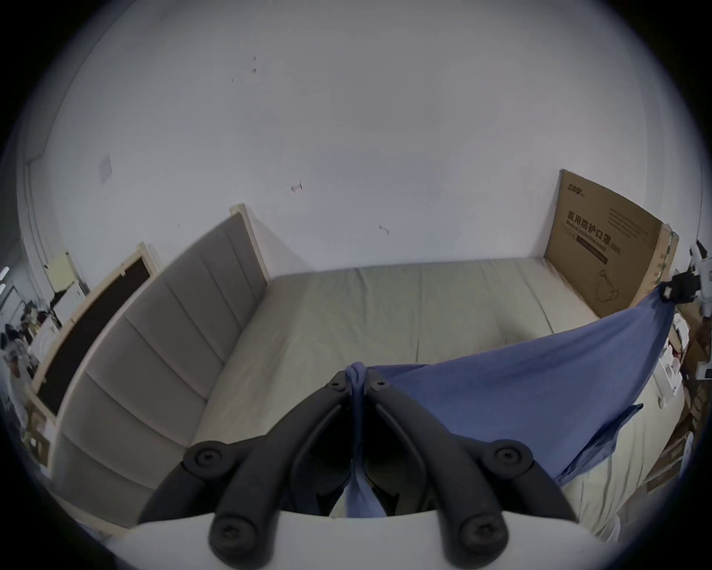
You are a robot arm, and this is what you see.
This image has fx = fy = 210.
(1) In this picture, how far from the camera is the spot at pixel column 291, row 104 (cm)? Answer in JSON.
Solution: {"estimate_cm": 55.7}
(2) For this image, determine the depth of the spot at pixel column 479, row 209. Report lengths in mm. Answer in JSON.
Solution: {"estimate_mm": 767}
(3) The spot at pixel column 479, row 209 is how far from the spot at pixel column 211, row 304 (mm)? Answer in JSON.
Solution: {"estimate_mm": 1073}
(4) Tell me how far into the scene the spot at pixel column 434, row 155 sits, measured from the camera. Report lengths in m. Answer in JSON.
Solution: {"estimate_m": 0.661}
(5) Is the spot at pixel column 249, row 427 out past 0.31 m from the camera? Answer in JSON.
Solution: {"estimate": true}
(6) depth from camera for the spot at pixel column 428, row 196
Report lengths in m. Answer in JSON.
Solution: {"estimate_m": 0.756}
